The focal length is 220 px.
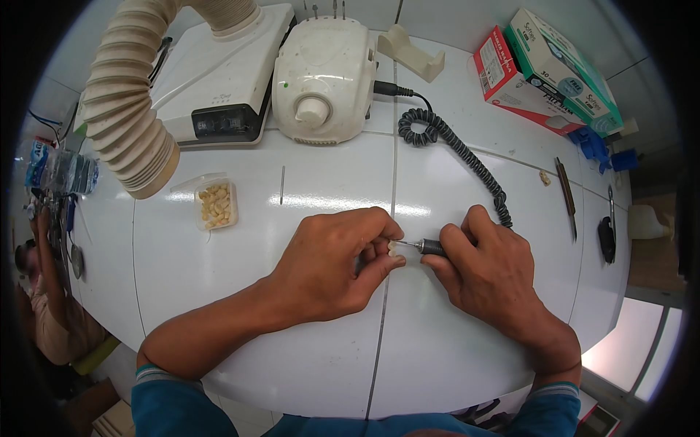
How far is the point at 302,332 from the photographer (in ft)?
0.781

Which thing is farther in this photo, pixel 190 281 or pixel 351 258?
pixel 190 281

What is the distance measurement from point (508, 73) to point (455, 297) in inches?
11.04

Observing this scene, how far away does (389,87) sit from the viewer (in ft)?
0.695

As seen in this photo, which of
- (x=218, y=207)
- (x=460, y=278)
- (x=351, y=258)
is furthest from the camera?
(x=218, y=207)

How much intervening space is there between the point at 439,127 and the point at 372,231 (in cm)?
15.4

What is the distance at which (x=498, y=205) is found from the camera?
0.234 meters

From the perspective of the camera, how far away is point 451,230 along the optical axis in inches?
7.93

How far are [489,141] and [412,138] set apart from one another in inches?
4.74

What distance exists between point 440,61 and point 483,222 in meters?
0.221

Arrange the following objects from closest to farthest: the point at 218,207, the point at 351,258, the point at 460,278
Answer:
the point at 351,258
the point at 460,278
the point at 218,207

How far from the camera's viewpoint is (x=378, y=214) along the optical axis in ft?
0.623

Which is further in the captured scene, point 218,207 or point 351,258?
point 218,207

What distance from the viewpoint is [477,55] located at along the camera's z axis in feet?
0.764

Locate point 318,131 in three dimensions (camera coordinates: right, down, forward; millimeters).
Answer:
(-32, -95, 211)

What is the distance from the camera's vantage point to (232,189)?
8.78 inches

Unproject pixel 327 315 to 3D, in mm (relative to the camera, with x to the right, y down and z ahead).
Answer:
(-20, 78, 183)

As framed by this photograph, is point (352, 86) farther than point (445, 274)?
No

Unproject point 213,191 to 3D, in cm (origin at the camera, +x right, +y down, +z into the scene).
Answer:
(-16.1, -4.1, 22.6)

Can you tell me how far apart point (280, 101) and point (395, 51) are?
0.602 feet

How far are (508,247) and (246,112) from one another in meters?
0.283

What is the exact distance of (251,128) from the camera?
0.193 m

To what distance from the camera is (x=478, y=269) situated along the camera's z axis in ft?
0.581
